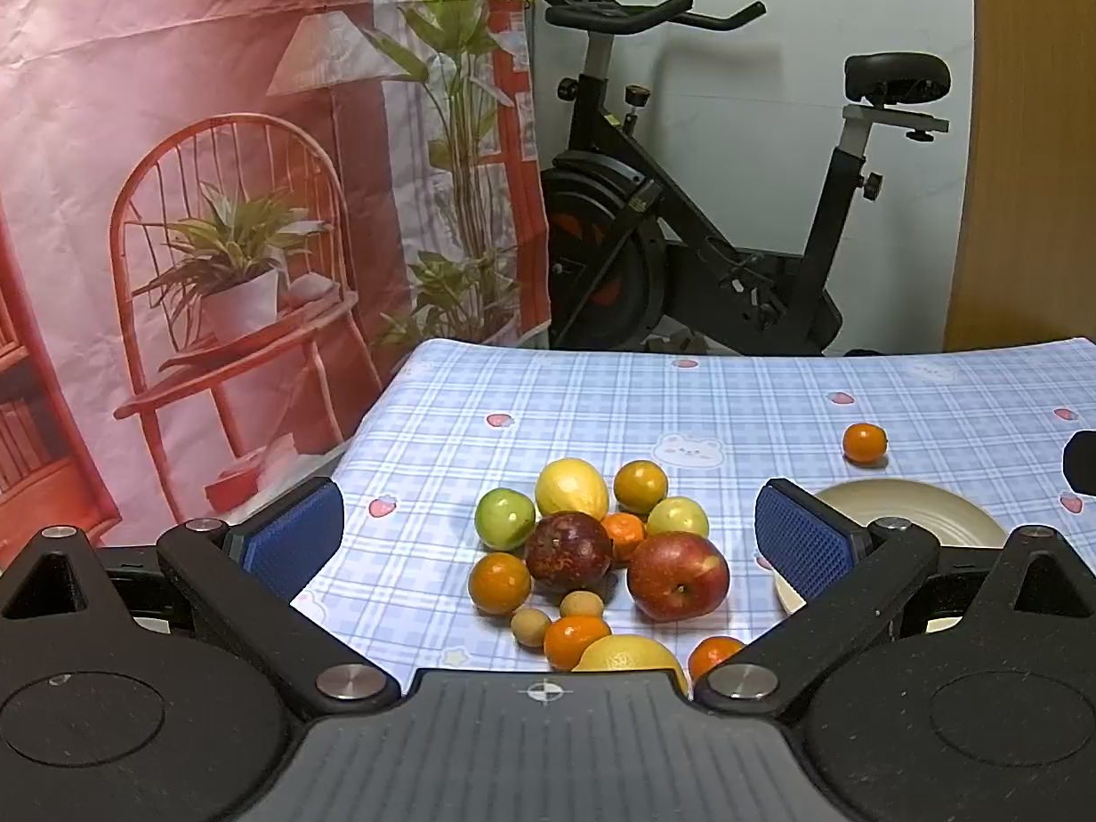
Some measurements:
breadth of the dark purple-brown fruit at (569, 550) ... 2.1 inches
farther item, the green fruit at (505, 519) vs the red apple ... the green fruit
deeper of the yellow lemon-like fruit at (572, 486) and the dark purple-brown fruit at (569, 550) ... the yellow lemon-like fruit
